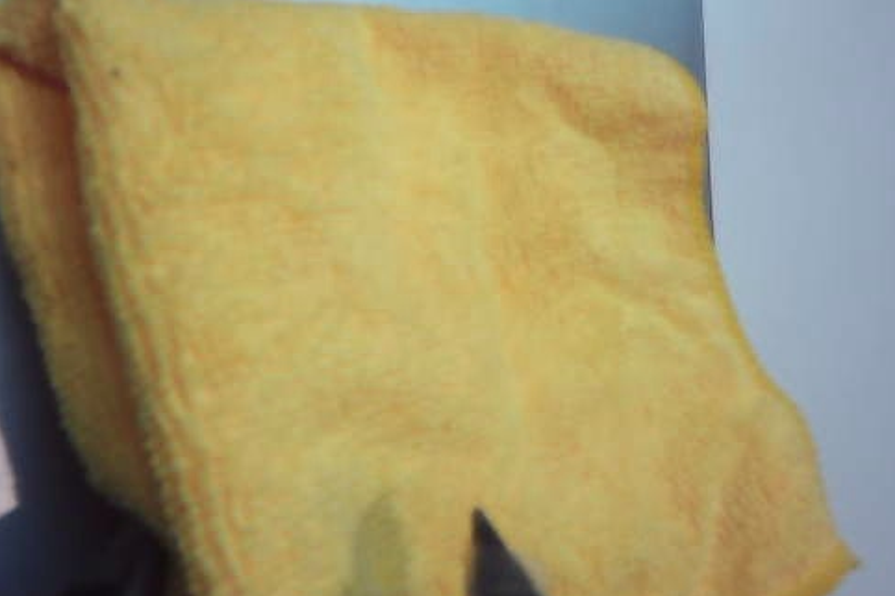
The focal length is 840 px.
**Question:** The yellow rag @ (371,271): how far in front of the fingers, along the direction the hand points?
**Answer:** 0.045 m

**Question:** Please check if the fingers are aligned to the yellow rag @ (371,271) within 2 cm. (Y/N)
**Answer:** Y

